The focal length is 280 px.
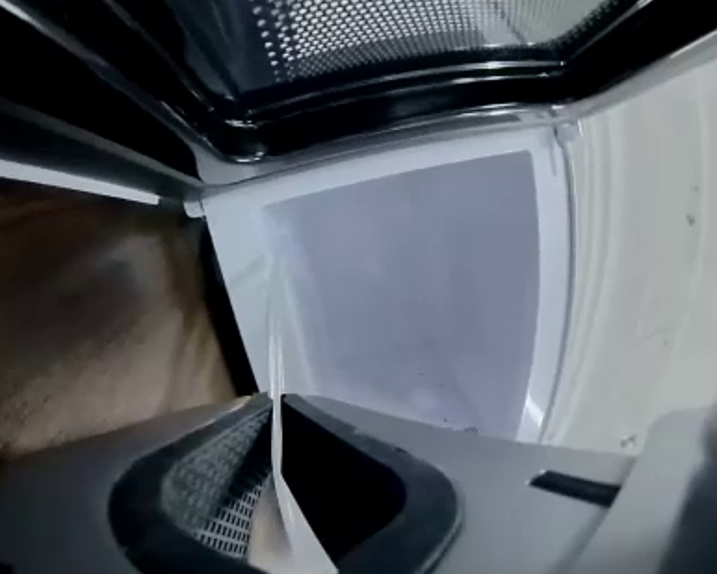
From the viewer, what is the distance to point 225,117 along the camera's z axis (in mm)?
74

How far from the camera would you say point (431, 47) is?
2.84 inches

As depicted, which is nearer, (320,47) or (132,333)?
(320,47)

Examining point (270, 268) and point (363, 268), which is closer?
point (270, 268)

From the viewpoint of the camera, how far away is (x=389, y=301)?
46.2 cm

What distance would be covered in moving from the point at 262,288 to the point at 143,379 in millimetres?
87

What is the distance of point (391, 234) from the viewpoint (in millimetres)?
427

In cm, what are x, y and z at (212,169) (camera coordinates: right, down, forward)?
(-5.3, -4.5, 9.0)

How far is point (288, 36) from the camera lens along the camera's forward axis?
51 millimetres

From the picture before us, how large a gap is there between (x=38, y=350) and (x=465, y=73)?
0.171 metres

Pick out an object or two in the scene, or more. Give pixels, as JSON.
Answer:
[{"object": "plate", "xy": [422, 281]}]

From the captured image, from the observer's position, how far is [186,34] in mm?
37

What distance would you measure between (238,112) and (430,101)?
73 mm

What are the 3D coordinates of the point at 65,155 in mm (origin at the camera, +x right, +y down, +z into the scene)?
(-68, -32, 39)

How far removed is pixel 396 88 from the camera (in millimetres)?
91

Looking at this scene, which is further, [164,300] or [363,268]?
[363,268]

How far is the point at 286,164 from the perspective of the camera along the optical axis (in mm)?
110

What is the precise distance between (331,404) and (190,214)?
0.120m
